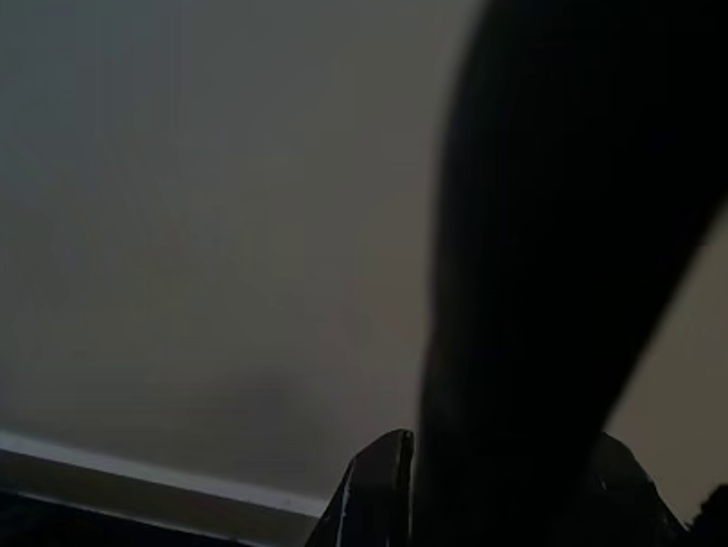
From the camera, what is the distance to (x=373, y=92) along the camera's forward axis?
13.83 inches

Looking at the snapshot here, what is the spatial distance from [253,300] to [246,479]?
28.9cm

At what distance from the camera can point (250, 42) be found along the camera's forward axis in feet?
1.141

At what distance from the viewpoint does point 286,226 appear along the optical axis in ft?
1.421

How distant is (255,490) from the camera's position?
0.683 m

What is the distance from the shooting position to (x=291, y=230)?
43.4 centimetres

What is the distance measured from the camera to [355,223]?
417 mm

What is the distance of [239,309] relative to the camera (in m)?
0.503

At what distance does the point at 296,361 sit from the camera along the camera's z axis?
1.760 ft

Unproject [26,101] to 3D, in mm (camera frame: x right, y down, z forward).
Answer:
(-179, -91, 407)

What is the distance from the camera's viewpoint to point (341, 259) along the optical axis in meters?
0.443

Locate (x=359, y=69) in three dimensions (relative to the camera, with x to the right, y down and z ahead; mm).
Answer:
(-2, -94, 344)

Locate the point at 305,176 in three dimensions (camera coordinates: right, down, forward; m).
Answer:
(-0.031, -0.052, 0.401)
